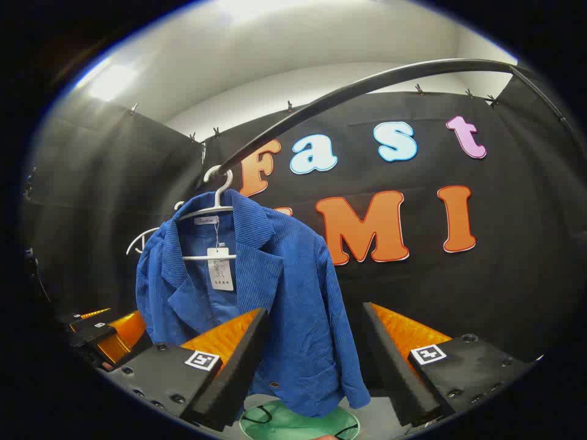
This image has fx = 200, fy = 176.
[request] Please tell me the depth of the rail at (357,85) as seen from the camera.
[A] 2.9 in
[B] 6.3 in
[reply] [B]
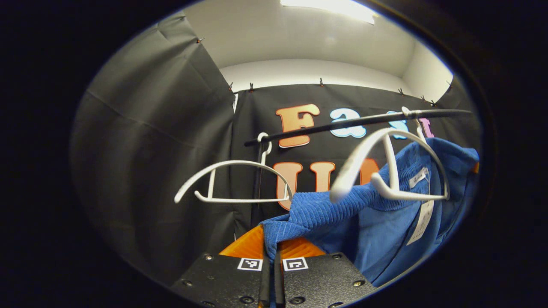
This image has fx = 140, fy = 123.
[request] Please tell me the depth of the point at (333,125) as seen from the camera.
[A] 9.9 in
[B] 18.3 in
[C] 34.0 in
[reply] [A]
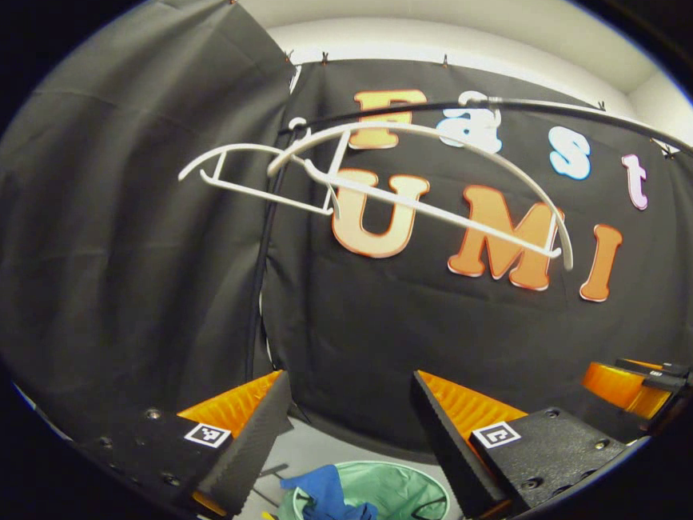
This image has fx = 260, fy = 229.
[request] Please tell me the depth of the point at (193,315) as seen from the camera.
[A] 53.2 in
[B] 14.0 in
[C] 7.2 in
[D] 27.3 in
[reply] [D]
